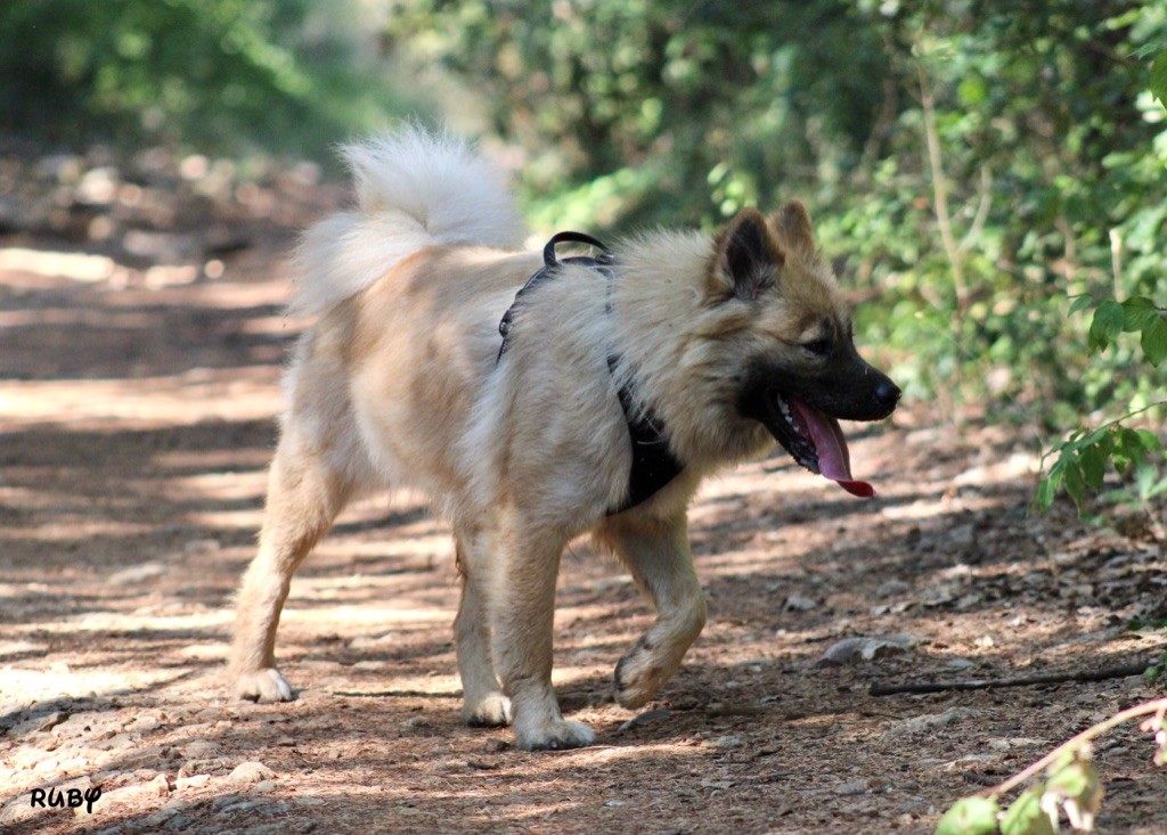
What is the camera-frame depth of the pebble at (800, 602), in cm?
1190.2
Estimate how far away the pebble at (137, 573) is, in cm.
1425.0
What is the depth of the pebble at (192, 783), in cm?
778.9
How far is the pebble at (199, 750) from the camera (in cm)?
849.2
